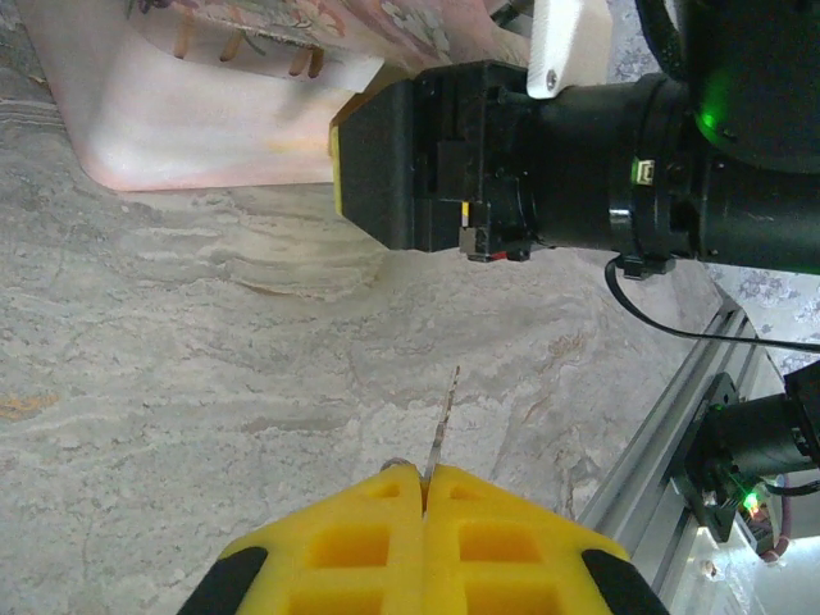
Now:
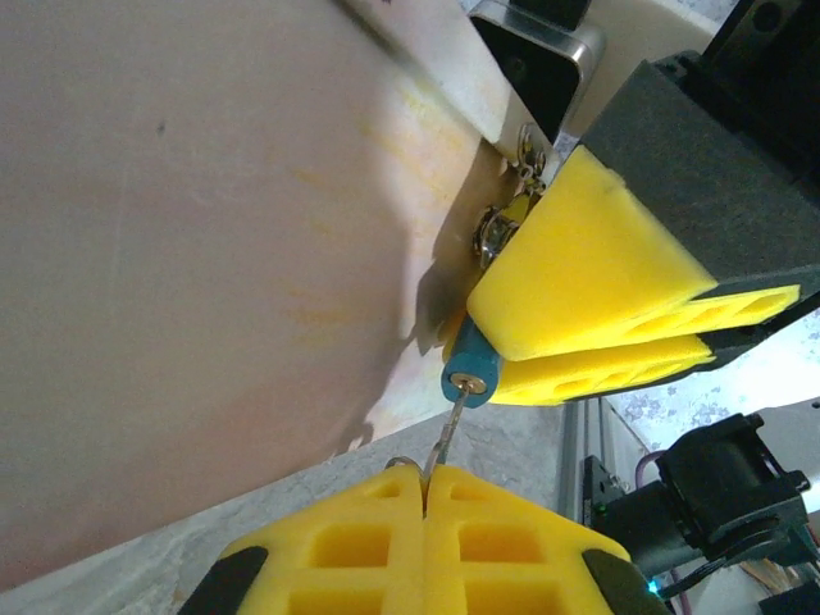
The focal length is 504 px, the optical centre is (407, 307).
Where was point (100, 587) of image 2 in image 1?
[342, 252]
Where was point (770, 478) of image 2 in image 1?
out of view
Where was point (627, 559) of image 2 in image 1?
on the gripper
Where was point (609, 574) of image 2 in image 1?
on the gripper
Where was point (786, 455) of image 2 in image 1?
out of view
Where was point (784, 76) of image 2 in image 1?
out of view
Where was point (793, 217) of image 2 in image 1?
out of view
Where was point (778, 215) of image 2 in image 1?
out of view
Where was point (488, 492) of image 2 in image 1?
on the gripper
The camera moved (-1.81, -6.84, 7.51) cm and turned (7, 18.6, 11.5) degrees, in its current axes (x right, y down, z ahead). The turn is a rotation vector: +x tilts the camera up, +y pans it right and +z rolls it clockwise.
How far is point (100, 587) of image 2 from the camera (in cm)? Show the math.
Match in image 1: (342, 252)
Lens distortion: small
With the camera's turn undone = (342, 252) rotated by (-7, -18.6, -11.5) degrees = (159, 345)
Parallax in y = 345 - 587 = -242 px
Pixels from centre = 345 - 307 = 38 px
Depth = (focal length * move down - pixels from centre * move ahead) / parallax = (504 * (-6.84) - 38 * 7.51) / (-242) = (-3447.36 - 285.38) / (-242) = -3732.74 / (-242) = 15.4 cm
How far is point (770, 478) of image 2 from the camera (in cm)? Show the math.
Match in image 1: out of view, so can't triangulate
Depth by eye ≈ 32.0 cm
